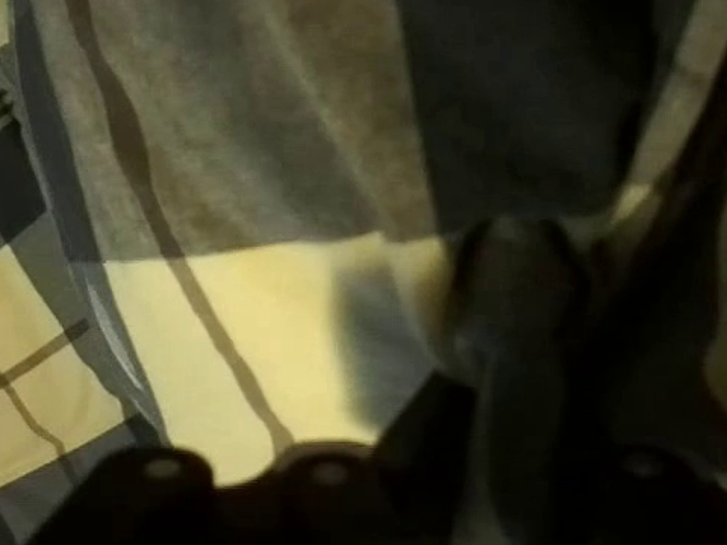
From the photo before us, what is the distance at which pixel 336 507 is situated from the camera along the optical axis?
0.391 ft

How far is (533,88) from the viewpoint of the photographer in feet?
0.51

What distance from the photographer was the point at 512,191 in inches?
6.19

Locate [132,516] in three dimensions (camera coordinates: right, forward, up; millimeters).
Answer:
(-24, 114, -26)

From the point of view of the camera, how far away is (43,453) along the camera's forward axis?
70.1 centimetres

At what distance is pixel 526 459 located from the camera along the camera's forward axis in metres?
0.14

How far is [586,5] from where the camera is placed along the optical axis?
0.505 feet

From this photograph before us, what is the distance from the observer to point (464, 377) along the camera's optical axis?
0.502ft

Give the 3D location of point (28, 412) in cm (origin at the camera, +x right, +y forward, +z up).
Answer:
(-21.2, 68.6, -8.8)

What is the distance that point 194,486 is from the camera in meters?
0.12

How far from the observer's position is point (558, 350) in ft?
0.49
